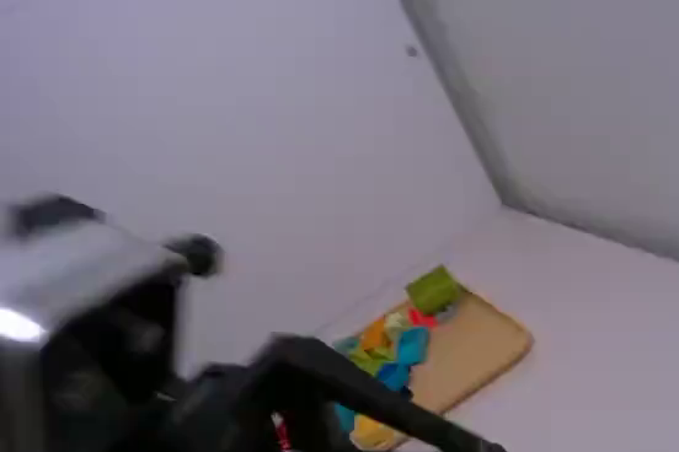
Prompt: Find the true width of the green block at pixel 431,292.
A: 0.063 meters B: 0.122 meters C: 0.238 meters
Response: A

Prompt: depth from camera for the green block at pixel 431,292
A: 0.361 meters B: 0.649 meters
Response: B

